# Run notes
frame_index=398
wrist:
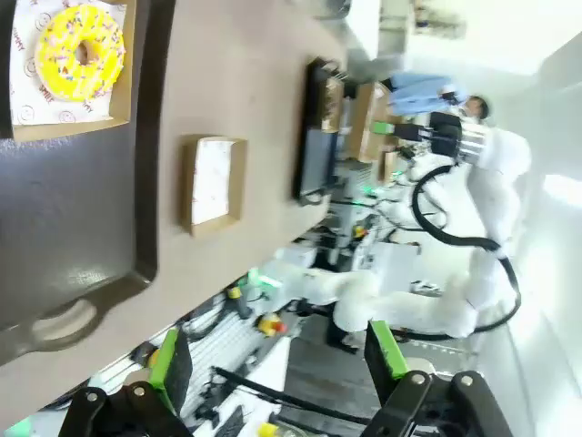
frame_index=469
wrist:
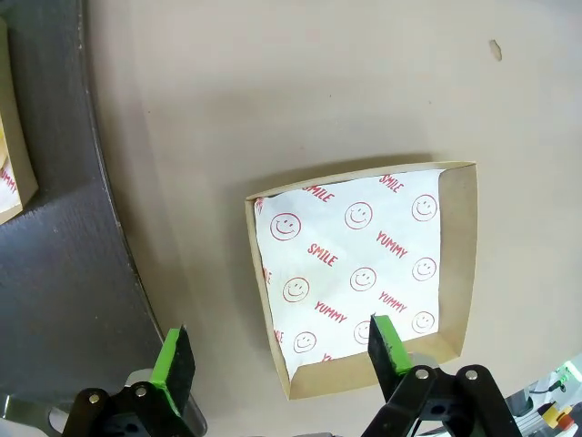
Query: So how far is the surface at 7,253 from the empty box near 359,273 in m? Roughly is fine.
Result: 0.26
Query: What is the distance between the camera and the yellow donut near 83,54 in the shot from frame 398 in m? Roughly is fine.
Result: 0.24
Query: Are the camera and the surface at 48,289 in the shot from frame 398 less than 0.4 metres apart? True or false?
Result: true
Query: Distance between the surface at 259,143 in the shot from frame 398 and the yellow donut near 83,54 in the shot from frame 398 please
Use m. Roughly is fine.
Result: 0.45
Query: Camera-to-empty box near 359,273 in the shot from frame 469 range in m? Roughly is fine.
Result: 0.21
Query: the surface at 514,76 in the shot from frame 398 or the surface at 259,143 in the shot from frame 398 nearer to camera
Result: surface at 259,143 in the shot from frame 398
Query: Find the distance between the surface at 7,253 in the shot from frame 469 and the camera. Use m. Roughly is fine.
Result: 0.18
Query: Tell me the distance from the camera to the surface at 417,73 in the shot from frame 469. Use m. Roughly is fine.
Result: 0.18
